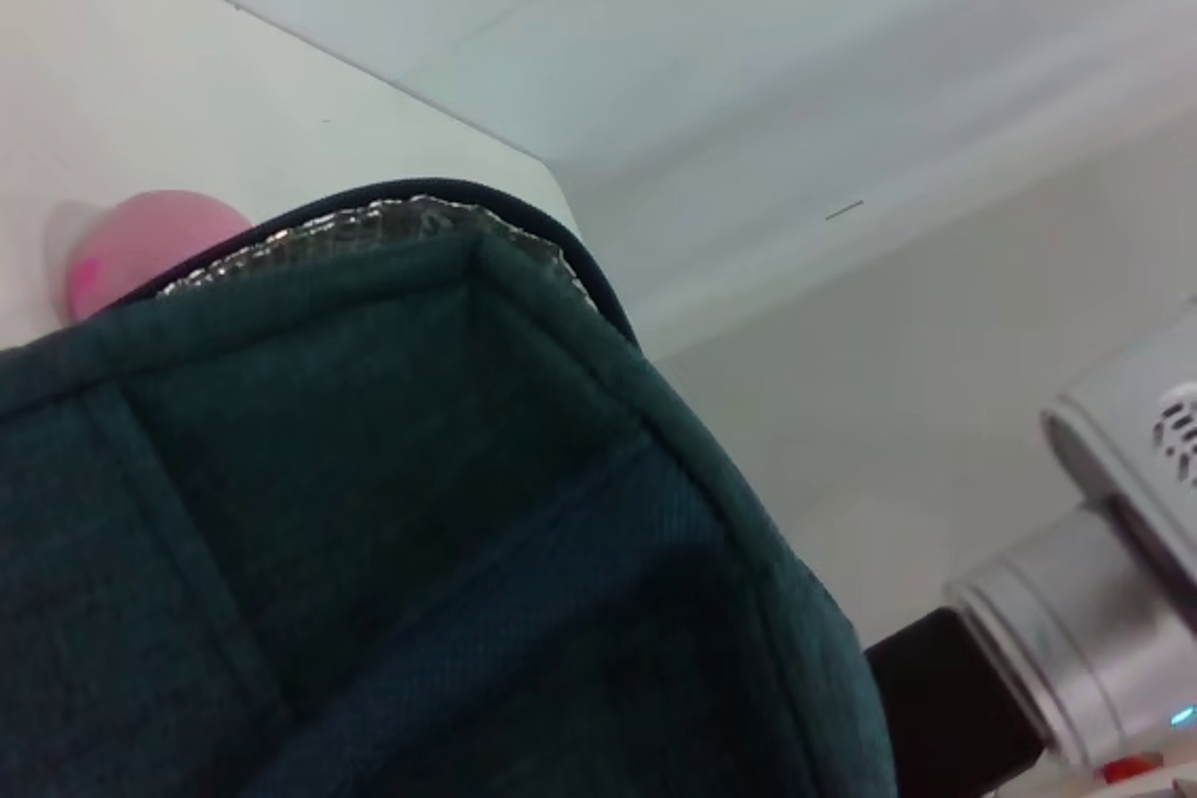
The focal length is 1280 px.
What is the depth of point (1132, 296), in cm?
161.8
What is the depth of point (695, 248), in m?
1.277
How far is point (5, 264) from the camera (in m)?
0.381
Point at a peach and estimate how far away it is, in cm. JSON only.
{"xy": [142, 252], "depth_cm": 38.4}
